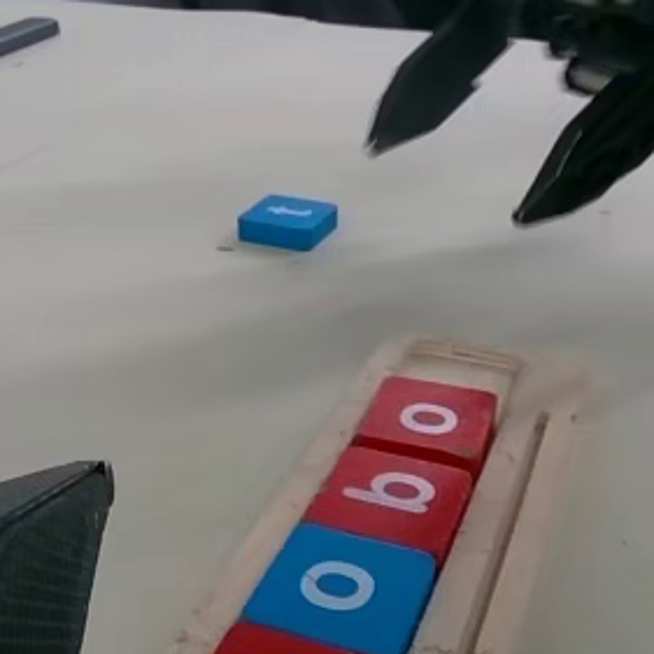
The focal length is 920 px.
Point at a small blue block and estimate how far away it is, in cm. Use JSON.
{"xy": [340, 589], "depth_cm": 17.2}
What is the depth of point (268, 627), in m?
0.16
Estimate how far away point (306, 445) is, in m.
0.24
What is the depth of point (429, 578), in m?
0.18
